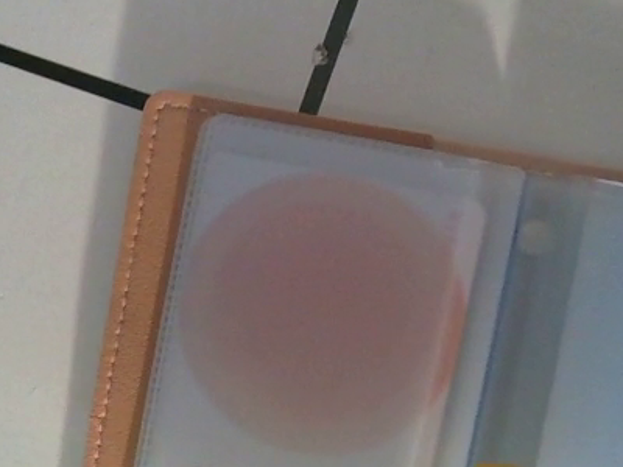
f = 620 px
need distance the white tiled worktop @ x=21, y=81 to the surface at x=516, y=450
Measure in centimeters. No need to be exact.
13 centimeters.
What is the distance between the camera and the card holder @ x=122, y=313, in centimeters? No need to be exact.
13 centimeters.
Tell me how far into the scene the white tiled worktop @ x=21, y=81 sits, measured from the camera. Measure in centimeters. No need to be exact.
14 centimeters.
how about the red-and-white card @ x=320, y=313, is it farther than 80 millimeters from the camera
Yes.
